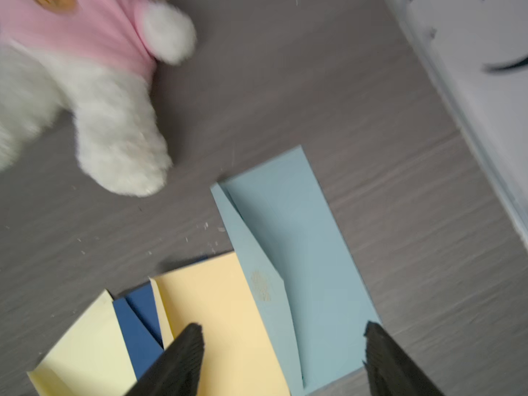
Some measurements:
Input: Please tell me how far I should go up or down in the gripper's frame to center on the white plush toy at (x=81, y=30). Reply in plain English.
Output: In the gripper's own frame, the vertical correction needed to align with the white plush toy at (x=81, y=30) is 11.3 centimeters up.
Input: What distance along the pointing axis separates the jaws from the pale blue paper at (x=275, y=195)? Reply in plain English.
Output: Along where the gripper points, the separation between its tips and the pale blue paper at (x=275, y=195) is 17.8 centimeters.
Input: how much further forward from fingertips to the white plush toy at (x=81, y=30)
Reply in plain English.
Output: To be level with the white plush toy at (x=81, y=30), the gripper must still advance 18.5 centimeters.
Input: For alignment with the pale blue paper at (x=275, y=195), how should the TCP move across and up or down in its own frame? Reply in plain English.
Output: The alignment correction needed for the pale blue paper at (x=275, y=195) in the tool frame is 1.6 centimeters left and 3.2 centimeters down.
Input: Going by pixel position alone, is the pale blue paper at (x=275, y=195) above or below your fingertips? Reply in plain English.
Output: The pale blue paper at (x=275, y=195) appears above the fingertips in the image.
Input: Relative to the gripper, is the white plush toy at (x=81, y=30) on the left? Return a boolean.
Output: True
